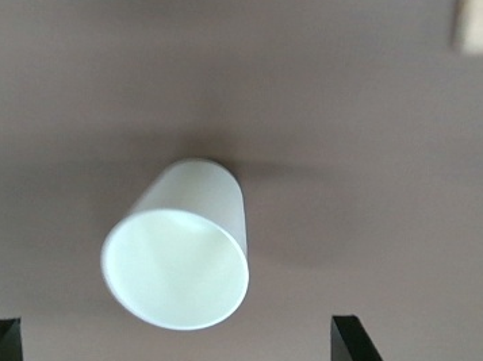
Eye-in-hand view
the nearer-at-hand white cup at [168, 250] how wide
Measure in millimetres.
74 millimetres
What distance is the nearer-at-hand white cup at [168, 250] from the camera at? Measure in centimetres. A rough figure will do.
30 centimetres
